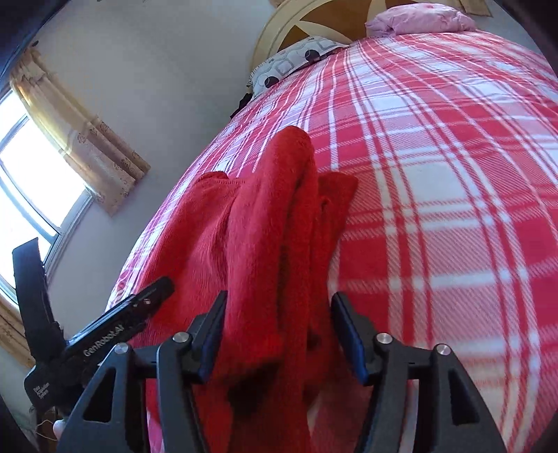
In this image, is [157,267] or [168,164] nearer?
[157,267]

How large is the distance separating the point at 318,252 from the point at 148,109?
1843mm

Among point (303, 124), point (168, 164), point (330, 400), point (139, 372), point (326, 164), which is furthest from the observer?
point (168, 164)

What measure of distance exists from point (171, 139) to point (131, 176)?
0.490 m

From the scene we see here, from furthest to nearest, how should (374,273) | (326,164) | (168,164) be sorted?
(168,164) > (326,164) > (374,273)

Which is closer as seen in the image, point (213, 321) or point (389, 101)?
point (213, 321)

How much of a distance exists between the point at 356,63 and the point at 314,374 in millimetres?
692

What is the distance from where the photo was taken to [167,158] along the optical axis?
1397 mm

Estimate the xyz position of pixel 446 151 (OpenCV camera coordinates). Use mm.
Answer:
(131, -70, 122)

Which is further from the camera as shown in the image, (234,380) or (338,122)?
(338,122)

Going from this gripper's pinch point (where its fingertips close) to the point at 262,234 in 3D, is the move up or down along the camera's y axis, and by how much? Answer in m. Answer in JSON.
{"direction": "up", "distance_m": 0.039}

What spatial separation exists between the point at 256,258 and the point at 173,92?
6.735ft

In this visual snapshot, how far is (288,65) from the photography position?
2.882 ft

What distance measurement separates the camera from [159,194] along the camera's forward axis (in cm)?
135.2

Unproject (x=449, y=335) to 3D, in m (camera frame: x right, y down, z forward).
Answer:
(0.078, 0.044, 0.070)

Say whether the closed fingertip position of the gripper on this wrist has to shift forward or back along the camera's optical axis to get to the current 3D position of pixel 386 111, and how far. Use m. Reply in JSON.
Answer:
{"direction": "forward", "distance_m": 0.073}

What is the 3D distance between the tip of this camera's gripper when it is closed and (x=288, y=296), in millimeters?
26

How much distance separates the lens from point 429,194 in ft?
0.376

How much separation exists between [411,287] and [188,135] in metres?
1.881

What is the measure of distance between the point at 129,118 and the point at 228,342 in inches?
69.83

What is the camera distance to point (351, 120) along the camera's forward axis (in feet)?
0.747

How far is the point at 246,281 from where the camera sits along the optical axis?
0.328ft

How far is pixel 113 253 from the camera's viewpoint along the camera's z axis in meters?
1.091

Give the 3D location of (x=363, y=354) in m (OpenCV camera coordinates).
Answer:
(0.031, 0.043, 0.068)

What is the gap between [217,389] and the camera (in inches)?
3.73

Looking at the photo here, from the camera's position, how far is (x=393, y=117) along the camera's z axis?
0.187 metres

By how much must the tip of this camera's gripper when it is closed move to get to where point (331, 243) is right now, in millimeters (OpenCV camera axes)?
(31, -35, 5)
